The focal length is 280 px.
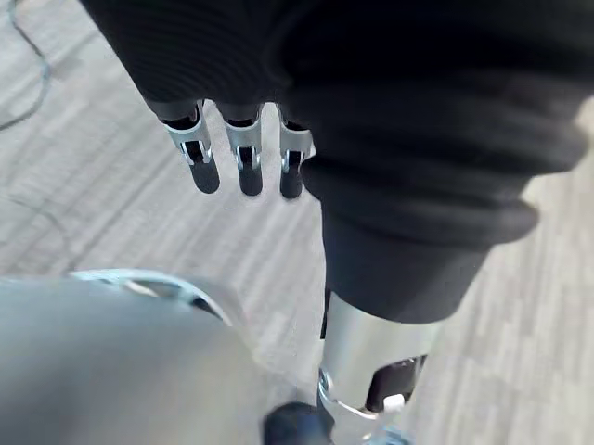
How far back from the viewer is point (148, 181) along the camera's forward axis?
54.7 centimetres

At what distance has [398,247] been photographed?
61mm

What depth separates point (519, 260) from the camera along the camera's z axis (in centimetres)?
90.3

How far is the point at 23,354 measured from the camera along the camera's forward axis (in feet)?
0.537

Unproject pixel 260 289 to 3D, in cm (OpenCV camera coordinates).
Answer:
(-9.1, 11.9, 57.3)

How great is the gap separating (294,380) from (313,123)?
583mm

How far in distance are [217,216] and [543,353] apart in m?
1.024

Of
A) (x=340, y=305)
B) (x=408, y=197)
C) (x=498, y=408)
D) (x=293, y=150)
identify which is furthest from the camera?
(x=498, y=408)

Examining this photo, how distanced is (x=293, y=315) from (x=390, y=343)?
0.528 m

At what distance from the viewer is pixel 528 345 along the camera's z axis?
2.745 feet

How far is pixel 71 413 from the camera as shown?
0.533ft

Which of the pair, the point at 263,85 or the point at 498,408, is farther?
the point at 498,408

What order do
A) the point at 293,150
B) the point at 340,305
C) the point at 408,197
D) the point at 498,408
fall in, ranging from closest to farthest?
the point at 408,197 → the point at 340,305 → the point at 293,150 → the point at 498,408

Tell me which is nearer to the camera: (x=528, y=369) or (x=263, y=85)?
(x=263, y=85)

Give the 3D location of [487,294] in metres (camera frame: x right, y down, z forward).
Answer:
(0.534, 0.184, 0.824)

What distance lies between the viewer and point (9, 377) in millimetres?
154

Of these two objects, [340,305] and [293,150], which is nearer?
[340,305]

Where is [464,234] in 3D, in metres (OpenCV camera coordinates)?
(0.033, 0.001, 0.057)

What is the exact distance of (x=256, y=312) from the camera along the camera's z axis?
1.833ft

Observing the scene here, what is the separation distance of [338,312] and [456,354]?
2.675ft

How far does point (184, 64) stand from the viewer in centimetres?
7.5

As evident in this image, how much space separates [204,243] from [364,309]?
0.528 meters
